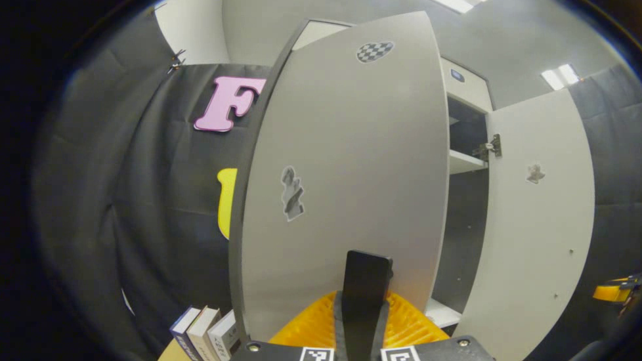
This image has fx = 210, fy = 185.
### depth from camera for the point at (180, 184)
0.558 metres.

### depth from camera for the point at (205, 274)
0.528 metres.

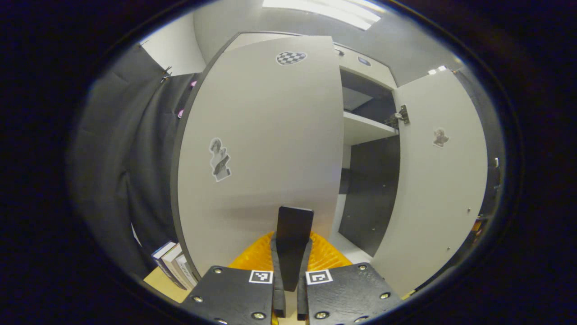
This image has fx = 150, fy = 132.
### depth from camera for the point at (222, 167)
0.162 metres.

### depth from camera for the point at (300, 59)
0.197 metres.

